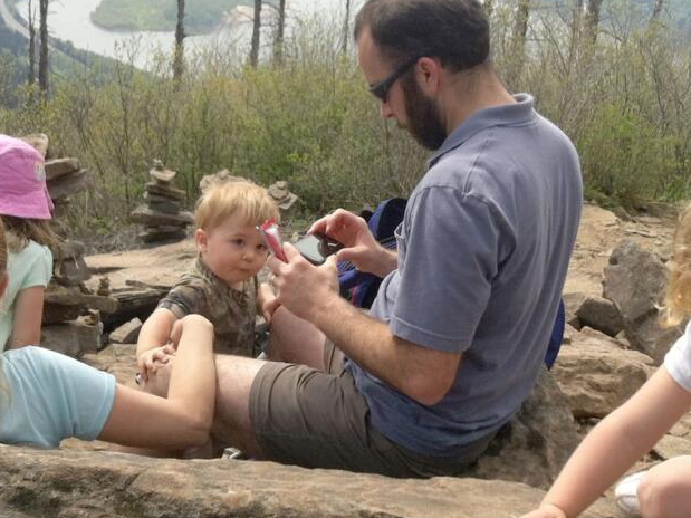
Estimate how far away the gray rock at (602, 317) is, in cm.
547.7
